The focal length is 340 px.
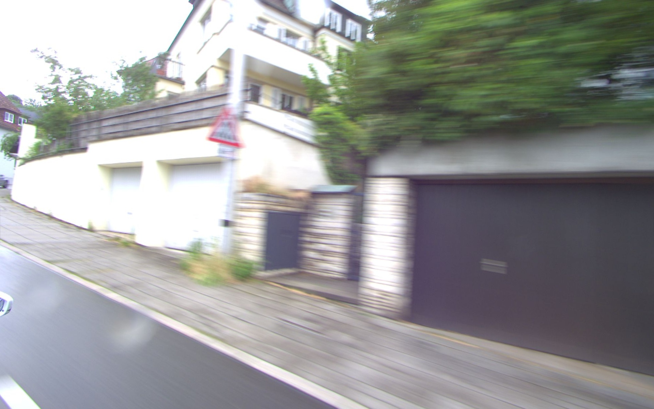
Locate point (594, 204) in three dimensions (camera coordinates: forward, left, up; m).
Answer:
(4.16, -3.29, 0.11)

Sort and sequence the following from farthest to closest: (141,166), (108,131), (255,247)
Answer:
(108,131) > (141,166) > (255,247)

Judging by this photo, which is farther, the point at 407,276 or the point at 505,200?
the point at 407,276

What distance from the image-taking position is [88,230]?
10.1 metres

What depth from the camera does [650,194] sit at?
153 inches

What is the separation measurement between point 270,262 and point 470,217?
3770mm

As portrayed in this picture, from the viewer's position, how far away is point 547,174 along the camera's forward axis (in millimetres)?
4111

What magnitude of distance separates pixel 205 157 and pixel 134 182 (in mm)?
3587

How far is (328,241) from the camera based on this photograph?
741cm

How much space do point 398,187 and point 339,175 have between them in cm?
511

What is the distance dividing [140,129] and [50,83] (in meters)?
6.59

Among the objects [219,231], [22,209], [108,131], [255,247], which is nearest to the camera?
[255,247]

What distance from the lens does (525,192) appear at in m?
4.56

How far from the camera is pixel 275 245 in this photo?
6810 mm

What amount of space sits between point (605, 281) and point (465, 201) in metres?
1.87

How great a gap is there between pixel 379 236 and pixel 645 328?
3288 mm

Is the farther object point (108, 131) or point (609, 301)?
point (108, 131)

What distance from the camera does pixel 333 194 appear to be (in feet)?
24.2

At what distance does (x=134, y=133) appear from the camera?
31.6 ft

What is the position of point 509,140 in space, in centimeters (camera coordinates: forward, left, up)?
(432, -233, 91)

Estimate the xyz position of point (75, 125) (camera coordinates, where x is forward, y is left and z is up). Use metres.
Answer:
(11.67, 8.80, 2.93)

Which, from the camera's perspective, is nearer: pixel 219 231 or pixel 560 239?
pixel 560 239

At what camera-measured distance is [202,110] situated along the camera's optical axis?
8114mm
